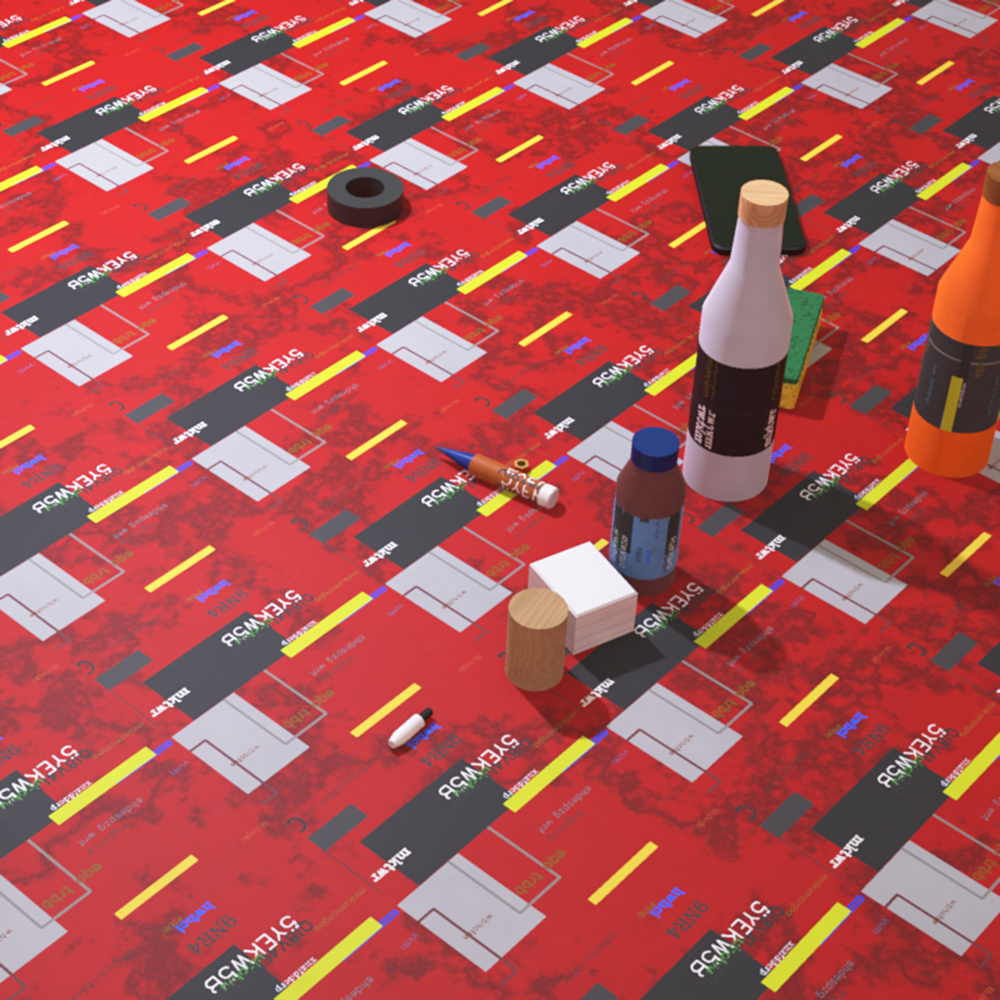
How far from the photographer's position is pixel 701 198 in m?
1.71

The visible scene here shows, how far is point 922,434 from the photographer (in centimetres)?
144.3

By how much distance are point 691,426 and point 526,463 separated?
119 millimetres

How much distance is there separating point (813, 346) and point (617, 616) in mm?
364

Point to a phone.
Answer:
(725, 184)

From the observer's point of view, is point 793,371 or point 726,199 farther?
point 726,199

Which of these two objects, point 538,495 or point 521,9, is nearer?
point 538,495

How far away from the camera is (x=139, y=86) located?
5.987ft

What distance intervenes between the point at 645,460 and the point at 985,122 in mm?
717

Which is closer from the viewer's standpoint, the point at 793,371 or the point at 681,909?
the point at 681,909

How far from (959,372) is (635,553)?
0.26 metres

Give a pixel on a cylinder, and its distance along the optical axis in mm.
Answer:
(536, 639), 1249 mm

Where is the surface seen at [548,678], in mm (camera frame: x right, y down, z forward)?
(30, 111, 1273)

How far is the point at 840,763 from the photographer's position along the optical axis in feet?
4.07

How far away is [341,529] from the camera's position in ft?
4.55

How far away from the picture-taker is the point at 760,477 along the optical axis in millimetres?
1420

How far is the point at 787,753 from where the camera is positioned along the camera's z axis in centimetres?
124.6

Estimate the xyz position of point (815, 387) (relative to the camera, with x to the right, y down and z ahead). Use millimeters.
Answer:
(234, -83, 1526)

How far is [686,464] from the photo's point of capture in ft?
4.69
